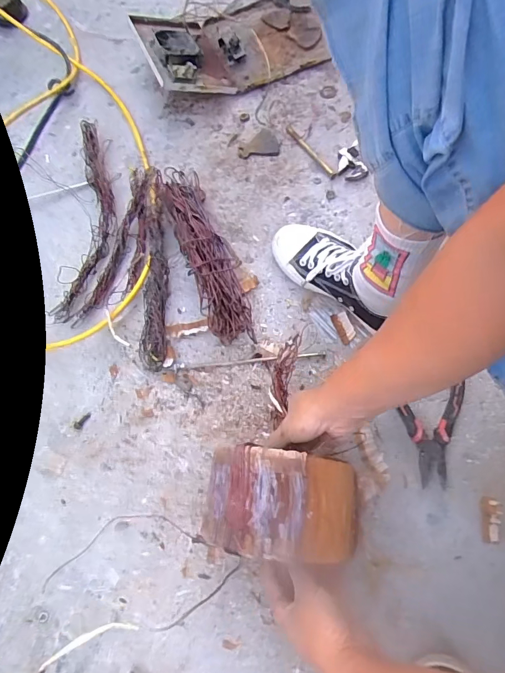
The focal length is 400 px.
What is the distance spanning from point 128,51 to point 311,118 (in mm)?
403

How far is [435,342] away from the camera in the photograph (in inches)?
11.22

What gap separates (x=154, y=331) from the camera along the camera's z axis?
58.1 centimetres

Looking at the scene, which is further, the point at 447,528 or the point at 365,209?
the point at 365,209

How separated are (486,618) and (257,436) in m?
0.338

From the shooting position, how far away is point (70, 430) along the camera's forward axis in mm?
570

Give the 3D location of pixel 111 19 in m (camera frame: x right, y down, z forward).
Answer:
(-0.305, -0.685, 0.873)

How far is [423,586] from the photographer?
0.482 metres

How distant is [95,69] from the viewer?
2.650ft

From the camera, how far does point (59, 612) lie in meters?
0.492

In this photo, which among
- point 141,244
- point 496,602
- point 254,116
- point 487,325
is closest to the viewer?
point 487,325

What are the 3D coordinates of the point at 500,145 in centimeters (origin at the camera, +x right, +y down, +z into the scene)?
(16.4, -12.7, 26.8)

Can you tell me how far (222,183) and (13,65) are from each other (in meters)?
0.528

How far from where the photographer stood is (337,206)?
68.2cm

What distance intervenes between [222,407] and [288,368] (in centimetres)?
13.2

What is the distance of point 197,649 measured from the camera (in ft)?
1.562

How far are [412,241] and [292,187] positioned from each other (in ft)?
1.083

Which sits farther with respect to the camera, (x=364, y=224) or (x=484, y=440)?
(x=364, y=224)

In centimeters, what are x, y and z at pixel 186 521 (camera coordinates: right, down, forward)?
(-8.6, 24.3, 52.8)

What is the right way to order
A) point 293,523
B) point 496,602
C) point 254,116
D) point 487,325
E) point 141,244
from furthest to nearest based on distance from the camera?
point 254,116, point 141,244, point 496,602, point 293,523, point 487,325

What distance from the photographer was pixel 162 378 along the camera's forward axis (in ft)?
1.939

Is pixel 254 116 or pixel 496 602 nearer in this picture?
pixel 496 602

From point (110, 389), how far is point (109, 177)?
0.371 meters
